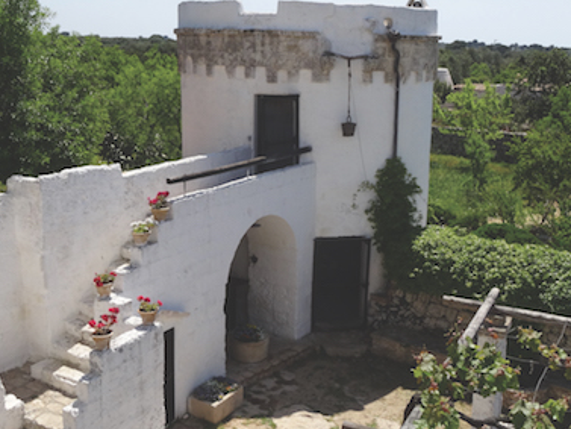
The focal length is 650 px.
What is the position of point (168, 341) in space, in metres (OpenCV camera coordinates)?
(-1.88, 2.05, 10.64)

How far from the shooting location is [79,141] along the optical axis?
13.7m

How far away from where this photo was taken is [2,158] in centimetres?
1234

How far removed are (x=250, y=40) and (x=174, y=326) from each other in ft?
19.4

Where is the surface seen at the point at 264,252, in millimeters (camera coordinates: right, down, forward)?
(-452, 803, 13982)

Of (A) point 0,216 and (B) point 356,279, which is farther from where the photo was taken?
(B) point 356,279

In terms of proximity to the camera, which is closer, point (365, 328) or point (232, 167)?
point (232, 167)

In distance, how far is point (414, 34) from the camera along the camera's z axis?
44.4ft

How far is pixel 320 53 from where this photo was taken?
42.3 ft

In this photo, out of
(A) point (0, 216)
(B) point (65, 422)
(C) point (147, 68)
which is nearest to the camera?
(B) point (65, 422)

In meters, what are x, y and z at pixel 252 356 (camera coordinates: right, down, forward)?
(-0.65, 2.77, 12.83)

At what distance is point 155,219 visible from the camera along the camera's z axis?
10.3 meters

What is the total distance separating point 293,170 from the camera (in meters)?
12.9

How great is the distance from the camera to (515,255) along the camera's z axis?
42.2 feet

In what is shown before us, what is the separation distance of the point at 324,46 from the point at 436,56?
304 cm

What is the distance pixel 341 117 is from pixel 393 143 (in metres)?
1.33

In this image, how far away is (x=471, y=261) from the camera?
43.2 feet

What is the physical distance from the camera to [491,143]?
39.6 meters

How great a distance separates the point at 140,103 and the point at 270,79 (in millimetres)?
14203

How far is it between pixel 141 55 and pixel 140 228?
55.1m

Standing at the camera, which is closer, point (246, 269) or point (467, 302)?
point (467, 302)

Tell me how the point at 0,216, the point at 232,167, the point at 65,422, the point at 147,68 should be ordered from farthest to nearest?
the point at 147,68
the point at 232,167
the point at 0,216
the point at 65,422

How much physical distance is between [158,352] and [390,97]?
749 centimetres
